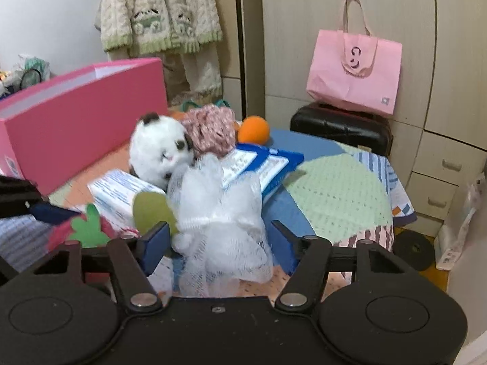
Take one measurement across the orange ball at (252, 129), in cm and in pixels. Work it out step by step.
Actual span ≈ 3.8 cm
Endpoints: (239, 128), (269, 131)
Span in the image = √((269 - 239)² + (131 - 128)²) = 30 px
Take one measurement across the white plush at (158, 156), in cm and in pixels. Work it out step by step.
Actual span ≈ 6.8 cm
Endpoints: (146, 181), (176, 120)
Span in the image = √((176 - 146)² + (181 - 120)²) = 68 px
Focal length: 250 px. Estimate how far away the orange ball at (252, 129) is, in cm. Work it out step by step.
Distance from the camera = focal length × actual span / span in the image = 250 × 3.8 / 30 = 31.7 cm
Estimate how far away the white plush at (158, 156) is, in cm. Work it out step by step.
Distance from the camera = focal length × actual span / span in the image = 250 × 6.8 / 68 = 25.0 cm
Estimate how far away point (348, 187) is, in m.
0.248
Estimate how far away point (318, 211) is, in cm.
21.9
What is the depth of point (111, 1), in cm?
76.6
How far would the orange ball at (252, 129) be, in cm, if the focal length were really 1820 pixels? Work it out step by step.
Distance from the camera = focal length × actual span / span in the image = 1820 × 3.8 / 30 = 230.5 cm
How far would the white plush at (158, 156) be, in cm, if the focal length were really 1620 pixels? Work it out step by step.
Distance from the camera = focal length × actual span / span in the image = 1620 × 6.8 / 68 = 162.0 cm
